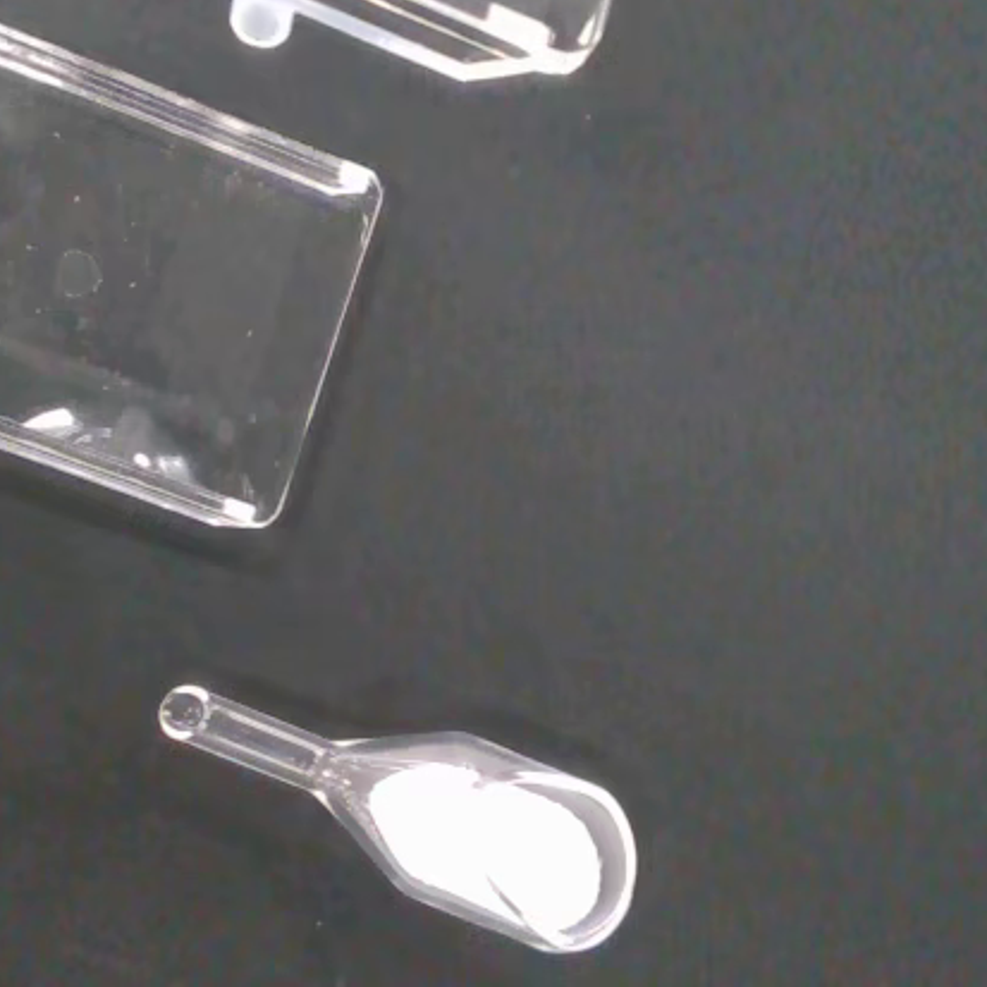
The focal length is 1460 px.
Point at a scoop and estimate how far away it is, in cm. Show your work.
Pixel: (486, 832)
Edges: (166, 700), (629, 894)
Span in pixels = √((629 − 166)² + (894 − 700)²) = 502 px
True span ≈ 10.7 cm
Distance from the camera = focal length × true span / span in pixels = 1460 × 10.7 / 502 = 31.1 cm
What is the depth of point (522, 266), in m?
0.369
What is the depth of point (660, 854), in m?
0.331
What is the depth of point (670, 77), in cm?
39.8
